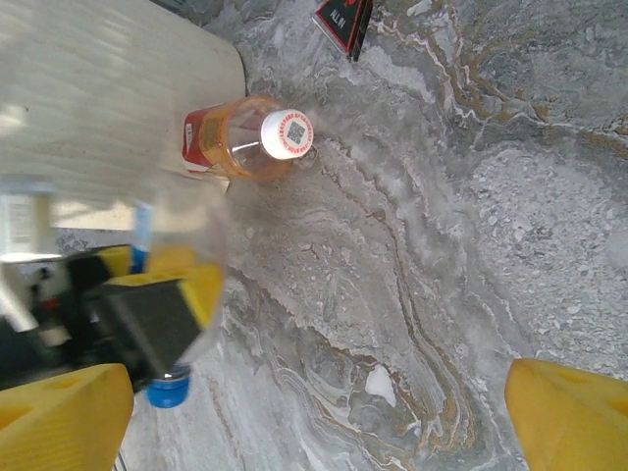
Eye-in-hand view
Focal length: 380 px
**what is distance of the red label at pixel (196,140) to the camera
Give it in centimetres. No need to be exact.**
Maybe 29 centimetres.

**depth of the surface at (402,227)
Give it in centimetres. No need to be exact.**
About 20 centimetres from the camera.

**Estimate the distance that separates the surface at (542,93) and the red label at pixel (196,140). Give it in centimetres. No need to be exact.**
About 23 centimetres apart.

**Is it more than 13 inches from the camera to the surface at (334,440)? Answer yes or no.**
No

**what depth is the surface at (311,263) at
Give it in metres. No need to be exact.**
Depth: 0.26 metres.

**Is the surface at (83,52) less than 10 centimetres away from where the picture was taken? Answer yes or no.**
No

